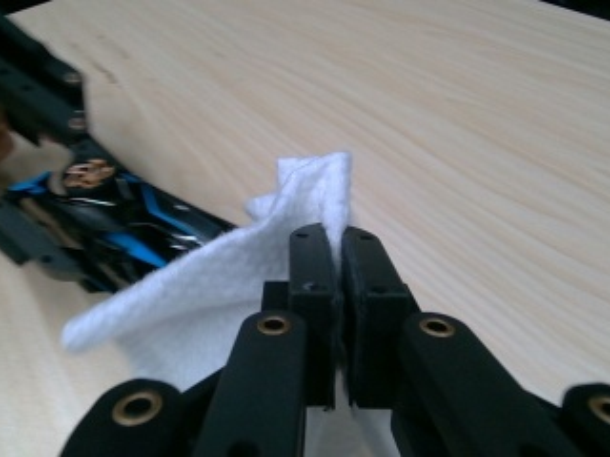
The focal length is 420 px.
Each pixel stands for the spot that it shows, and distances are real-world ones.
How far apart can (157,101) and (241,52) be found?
8.5 centimetres

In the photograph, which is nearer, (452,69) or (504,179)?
(504,179)

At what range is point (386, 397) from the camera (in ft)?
0.250

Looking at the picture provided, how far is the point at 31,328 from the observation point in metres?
0.183

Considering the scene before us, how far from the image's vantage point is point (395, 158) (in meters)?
0.246

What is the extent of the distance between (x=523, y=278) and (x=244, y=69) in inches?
9.49

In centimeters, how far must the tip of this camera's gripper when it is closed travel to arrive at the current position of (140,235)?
7.8

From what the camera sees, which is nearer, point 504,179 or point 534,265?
point 534,265

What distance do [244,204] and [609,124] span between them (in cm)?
22.8

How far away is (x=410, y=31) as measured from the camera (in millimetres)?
346

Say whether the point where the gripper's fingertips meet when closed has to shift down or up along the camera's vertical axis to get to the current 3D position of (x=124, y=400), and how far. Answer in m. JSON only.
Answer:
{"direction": "down", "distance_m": 0.017}

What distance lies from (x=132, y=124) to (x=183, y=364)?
19.6cm

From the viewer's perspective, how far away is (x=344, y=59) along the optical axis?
1.052ft

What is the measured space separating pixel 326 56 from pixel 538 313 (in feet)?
0.786

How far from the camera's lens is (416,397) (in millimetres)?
66

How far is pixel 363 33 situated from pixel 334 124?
5.03 inches

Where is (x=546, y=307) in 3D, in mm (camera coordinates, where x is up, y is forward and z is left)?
(-34, 183, -104)

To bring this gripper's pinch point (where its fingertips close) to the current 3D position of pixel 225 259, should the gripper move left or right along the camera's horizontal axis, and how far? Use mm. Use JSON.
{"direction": "left", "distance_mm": 26}

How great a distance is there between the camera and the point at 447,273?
195 mm

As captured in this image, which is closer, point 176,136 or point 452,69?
point 176,136

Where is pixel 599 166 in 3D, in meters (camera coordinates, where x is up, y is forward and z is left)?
(0.035, 0.236, -0.164)

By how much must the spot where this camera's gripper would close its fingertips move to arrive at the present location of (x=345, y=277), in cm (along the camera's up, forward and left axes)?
(-0.4, -2.4, -0.4)

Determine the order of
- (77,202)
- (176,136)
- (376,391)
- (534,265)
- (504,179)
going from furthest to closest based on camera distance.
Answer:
(176,136)
(504,179)
(534,265)
(77,202)
(376,391)

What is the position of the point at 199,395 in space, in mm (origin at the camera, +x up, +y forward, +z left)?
(-25, 61, 16)

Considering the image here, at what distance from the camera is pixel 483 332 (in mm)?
176

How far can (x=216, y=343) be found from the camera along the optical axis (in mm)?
132

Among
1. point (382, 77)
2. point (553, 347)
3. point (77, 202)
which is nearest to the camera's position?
point (77, 202)
